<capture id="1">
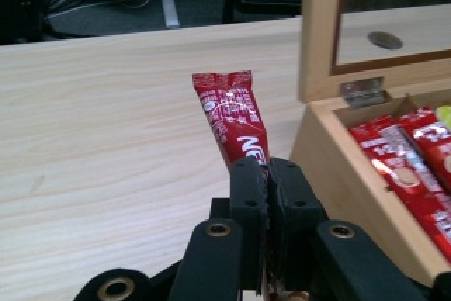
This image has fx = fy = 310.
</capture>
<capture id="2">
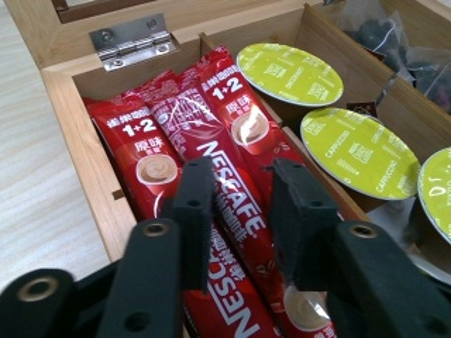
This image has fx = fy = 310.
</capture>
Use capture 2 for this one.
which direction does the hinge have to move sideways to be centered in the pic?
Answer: right
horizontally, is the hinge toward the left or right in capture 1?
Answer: right
